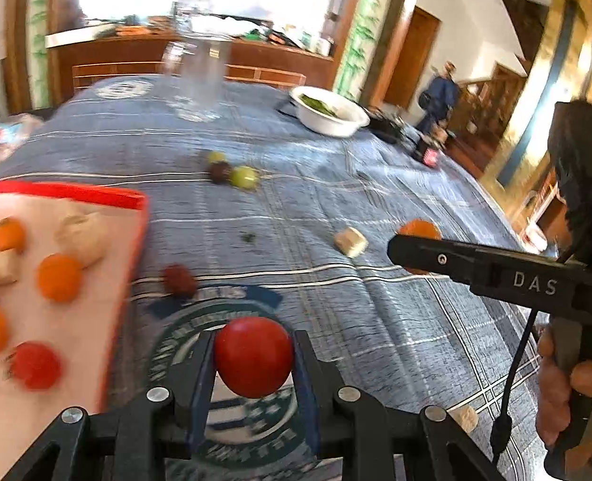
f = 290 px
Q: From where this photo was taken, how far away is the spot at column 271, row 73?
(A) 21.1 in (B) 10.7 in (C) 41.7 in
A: (C) 41.7 in
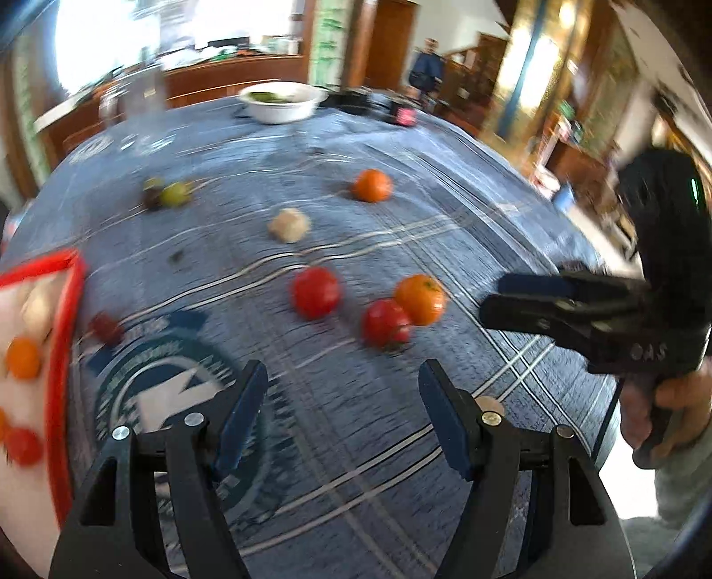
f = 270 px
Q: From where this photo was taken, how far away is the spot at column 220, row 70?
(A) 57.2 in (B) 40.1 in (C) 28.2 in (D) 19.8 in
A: (C) 28.2 in
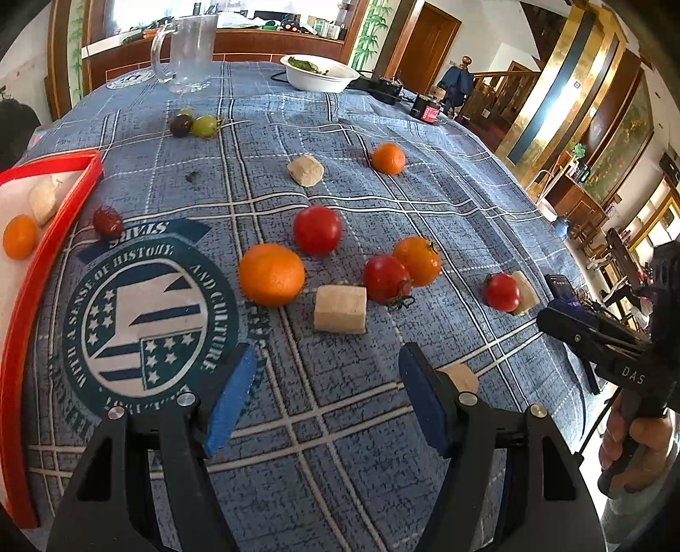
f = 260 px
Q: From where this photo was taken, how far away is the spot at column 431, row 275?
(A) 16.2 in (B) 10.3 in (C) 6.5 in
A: (C) 6.5 in
